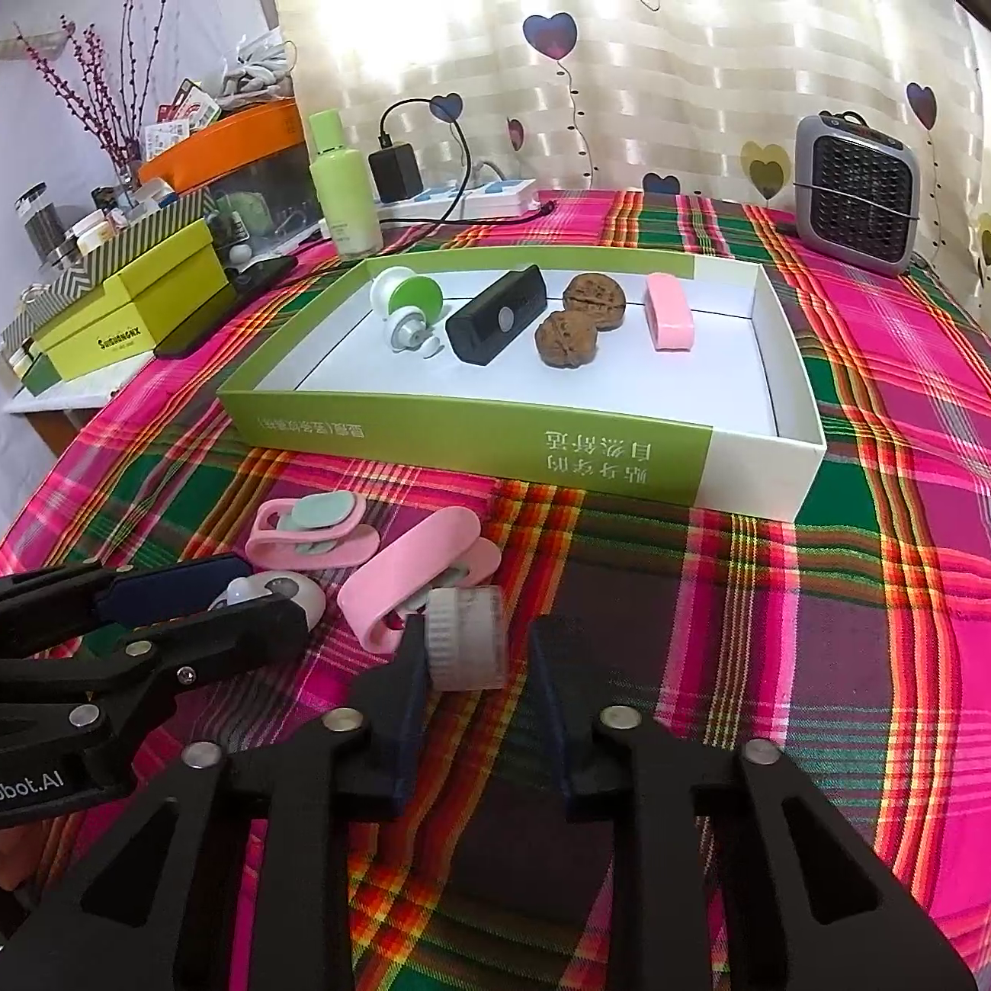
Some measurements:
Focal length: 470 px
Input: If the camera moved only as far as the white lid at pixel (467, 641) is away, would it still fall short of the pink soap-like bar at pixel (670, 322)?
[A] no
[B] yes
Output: B
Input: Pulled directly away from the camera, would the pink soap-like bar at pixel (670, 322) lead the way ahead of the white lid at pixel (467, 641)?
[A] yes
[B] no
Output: A
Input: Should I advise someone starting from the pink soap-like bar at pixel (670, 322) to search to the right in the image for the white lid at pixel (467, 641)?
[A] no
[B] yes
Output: A
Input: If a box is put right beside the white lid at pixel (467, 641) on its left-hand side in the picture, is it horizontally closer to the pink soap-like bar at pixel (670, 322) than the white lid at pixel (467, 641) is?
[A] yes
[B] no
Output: B
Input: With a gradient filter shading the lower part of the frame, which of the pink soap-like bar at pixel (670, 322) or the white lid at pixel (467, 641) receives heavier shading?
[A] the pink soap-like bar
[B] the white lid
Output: B
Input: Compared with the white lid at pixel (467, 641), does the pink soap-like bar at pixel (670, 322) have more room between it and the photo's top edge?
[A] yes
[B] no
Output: B
